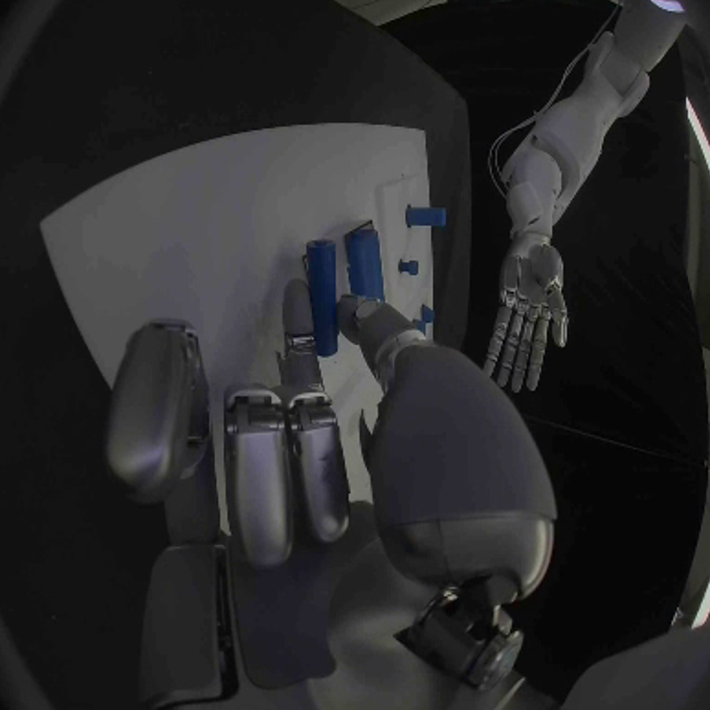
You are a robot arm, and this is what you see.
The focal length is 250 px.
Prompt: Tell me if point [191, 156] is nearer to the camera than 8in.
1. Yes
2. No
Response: 1

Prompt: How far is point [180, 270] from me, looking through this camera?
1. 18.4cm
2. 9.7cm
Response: 2

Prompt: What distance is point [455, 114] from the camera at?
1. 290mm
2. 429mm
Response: 2

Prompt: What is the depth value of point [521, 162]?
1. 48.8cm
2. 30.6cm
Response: 2

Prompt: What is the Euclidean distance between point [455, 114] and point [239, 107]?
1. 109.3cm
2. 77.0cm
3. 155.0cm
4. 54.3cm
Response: 4

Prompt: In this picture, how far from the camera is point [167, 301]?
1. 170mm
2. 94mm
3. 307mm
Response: 2

